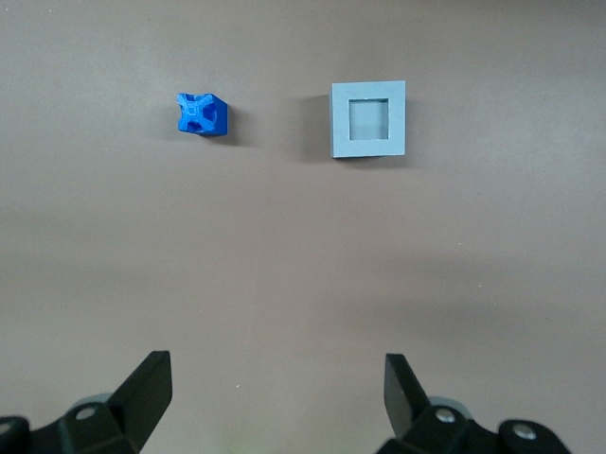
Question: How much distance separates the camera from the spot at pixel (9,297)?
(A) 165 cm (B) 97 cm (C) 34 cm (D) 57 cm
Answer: (D)

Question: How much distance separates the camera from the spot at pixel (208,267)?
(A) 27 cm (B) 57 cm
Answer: (B)

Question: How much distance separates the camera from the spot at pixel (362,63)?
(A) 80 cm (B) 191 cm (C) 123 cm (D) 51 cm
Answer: (D)

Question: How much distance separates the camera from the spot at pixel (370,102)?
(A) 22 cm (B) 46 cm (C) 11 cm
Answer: (B)

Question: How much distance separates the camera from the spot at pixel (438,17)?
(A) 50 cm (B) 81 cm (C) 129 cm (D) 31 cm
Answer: (A)

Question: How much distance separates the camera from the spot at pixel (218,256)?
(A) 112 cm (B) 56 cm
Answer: (B)

